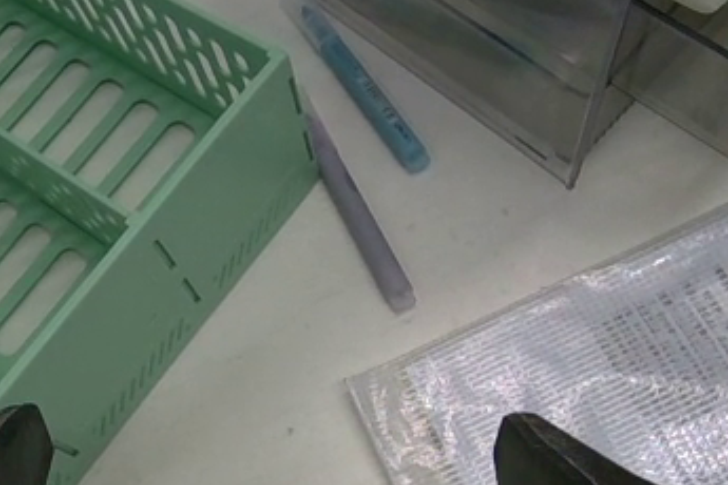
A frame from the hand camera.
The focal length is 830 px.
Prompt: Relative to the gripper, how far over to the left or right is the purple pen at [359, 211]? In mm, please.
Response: 31 mm right

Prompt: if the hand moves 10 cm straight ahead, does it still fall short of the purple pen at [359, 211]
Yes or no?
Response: Yes

